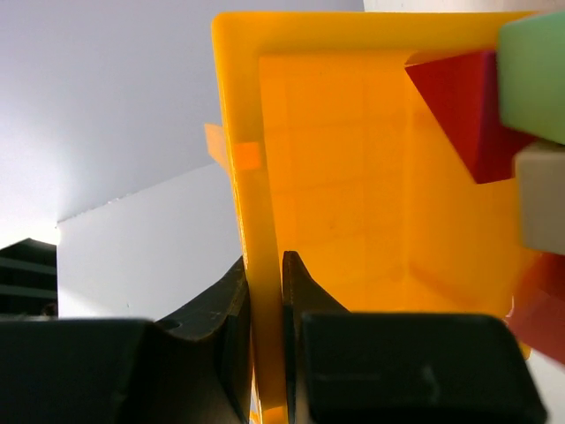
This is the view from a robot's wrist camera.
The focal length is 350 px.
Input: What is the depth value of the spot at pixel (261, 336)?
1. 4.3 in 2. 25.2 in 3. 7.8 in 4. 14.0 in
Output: 1.
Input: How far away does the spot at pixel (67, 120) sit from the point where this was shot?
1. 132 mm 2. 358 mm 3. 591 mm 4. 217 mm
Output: 3.
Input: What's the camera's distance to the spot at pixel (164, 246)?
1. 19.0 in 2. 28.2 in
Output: 2.
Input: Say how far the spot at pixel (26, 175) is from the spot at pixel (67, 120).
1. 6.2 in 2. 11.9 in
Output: 1.
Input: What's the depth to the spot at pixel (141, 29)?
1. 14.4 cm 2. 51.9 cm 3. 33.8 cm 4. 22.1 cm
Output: 2.
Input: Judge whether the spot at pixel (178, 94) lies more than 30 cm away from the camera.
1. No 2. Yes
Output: 2.
